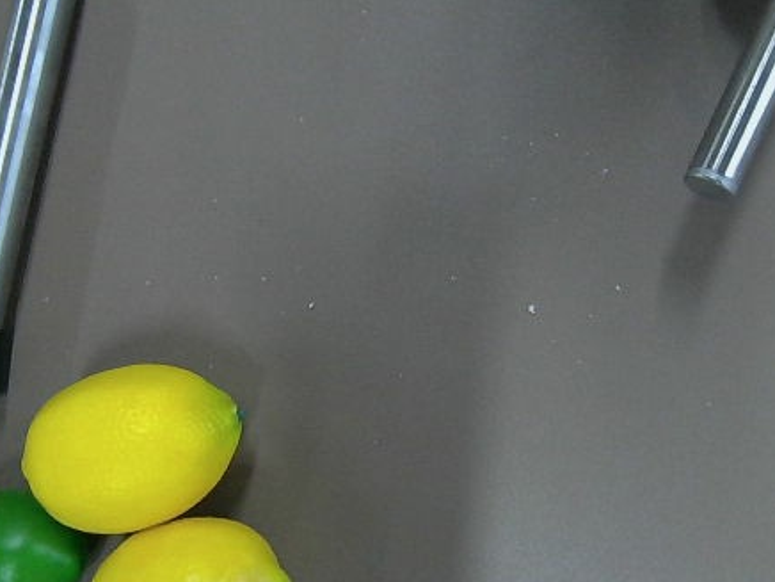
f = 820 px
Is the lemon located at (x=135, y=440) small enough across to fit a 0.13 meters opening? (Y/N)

Y

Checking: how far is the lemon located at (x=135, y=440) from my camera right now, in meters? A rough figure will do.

0.32 meters

